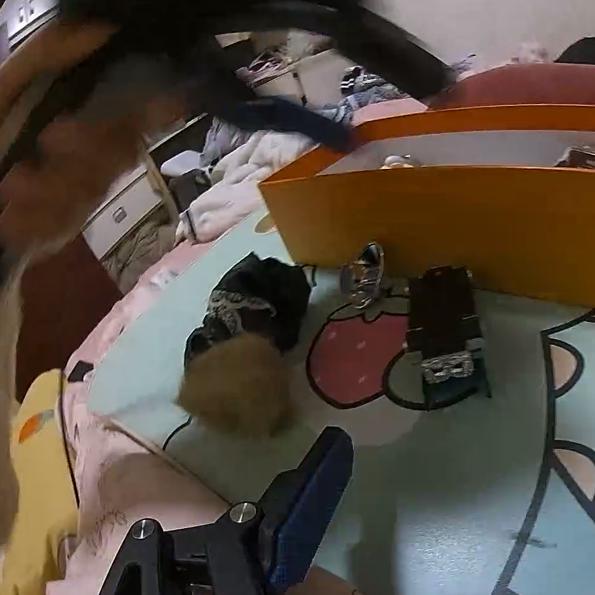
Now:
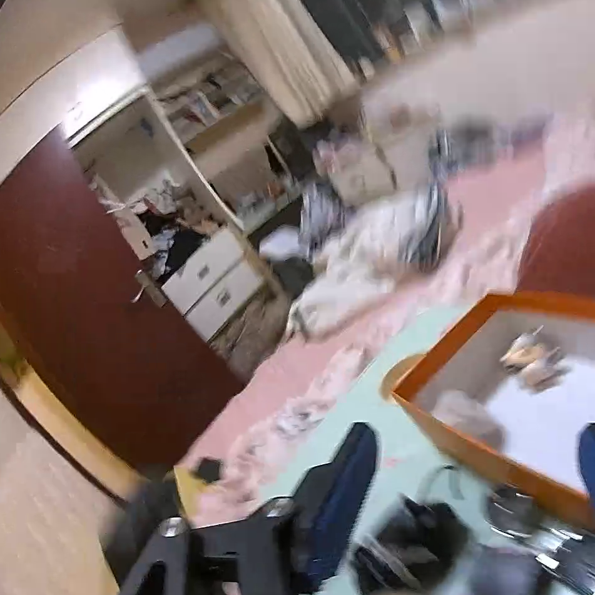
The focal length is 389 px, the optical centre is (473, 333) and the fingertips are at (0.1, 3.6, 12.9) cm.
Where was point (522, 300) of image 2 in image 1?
[401, 119]
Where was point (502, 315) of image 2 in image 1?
[379, 142]
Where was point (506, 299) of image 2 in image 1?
[386, 122]
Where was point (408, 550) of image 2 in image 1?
[247, 299]
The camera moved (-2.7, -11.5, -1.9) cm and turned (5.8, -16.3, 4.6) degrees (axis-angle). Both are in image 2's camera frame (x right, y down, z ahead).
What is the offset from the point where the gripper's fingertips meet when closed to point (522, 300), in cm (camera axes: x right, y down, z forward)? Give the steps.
Match in image 1: (401, 119)
Lens distortion: too large to triangulate
Depth by eye: about 31.6 cm
Right of the camera = (x - centre x) * depth / focal length = (522 - 473) * 31.6 / 389 = 4.0 cm
Down from the camera = (y - centre y) * depth / focal length = (300 - 333) * 31.6 / 389 = -2.7 cm
Offset = (right, down, depth) - fingertips = (4.0, -2.7, 31.6) - (0.1, 3.6, 12.9) = (3.9, -6.3, 18.7) cm
Between the fingers? no
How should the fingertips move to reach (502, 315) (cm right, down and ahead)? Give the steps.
Match in image 1: (379, 142)
Lens distortion: too large to triangulate
Depth by eye: about 34.2 cm
Right of the camera = (x - centre x) * depth / focal length = (502 - 473) * 34.2 / 389 = 2.5 cm
Down from the camera = (y - centre y) * depth / focal length = (315 - 333) * 34.2 / 389 = -1.6 cm
Offset = (right, down, depth) - fingertips = (2.5, -1.6, 34.2) - (0.1, 3.6, 12.9) = (2.4, -5.2, 21.3) cm
Between the fingers? no
